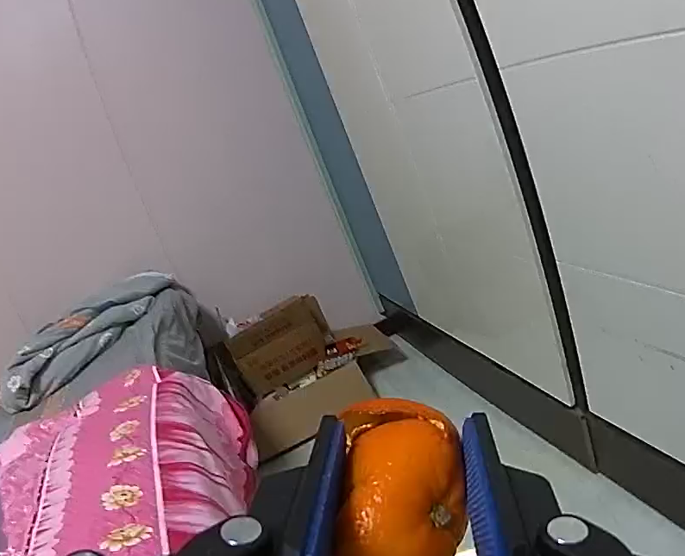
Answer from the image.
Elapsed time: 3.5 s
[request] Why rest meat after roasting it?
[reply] Resting helps the meat keep its juices when it is sliced.
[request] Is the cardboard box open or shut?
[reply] The cardboard box is open.
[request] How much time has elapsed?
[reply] 3.5 seconds
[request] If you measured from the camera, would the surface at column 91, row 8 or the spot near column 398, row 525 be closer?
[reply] Weighing the surface at column 91, row 8 against the spot near column 398, row 525 for camera distance, the nearer is the spot near column 398, row 525.
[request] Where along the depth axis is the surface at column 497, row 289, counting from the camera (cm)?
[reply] The distance between the lens and the surface at column 497, row 289 is 105.0 centimetres.
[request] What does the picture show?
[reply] A gripper with blue-lined fingers holds an orange fruit in a room with pink and grey bedding, cardboard packaging and pale panels.
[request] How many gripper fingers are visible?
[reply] There are two gripper fingers visible.
